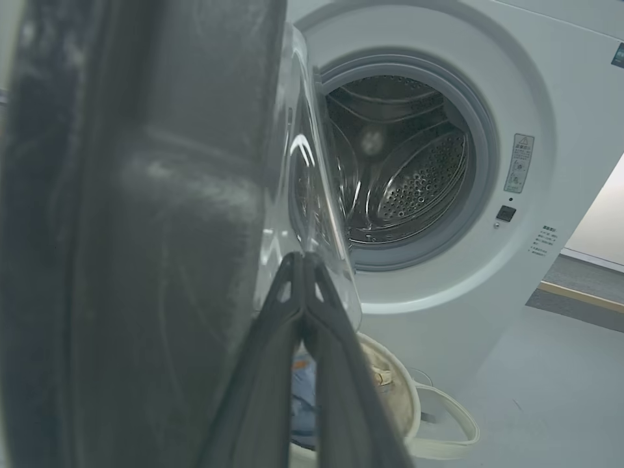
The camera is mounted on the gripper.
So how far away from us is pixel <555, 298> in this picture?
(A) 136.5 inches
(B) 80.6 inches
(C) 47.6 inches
(C)
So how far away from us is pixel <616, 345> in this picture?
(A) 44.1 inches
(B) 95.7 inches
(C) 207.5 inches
(A)
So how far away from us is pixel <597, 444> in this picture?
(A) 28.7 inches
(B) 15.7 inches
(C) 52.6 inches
(A)
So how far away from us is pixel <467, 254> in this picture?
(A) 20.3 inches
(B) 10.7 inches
(A)
